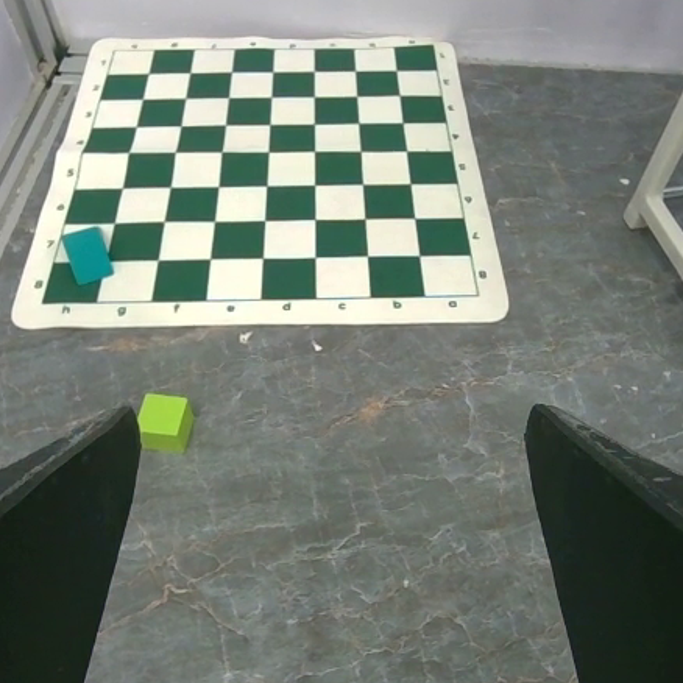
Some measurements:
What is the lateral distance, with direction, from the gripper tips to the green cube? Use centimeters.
9.6 cm left
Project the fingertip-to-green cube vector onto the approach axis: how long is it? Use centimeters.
13.2 cm
